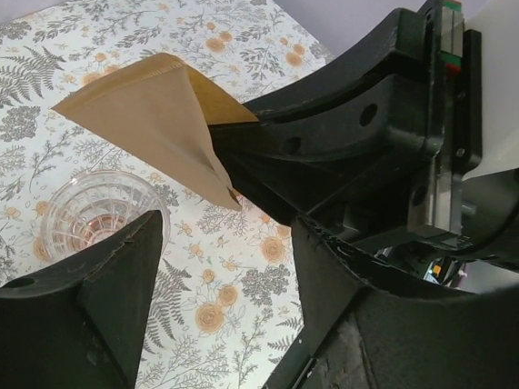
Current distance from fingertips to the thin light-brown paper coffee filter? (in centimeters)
Around 5.4 cm
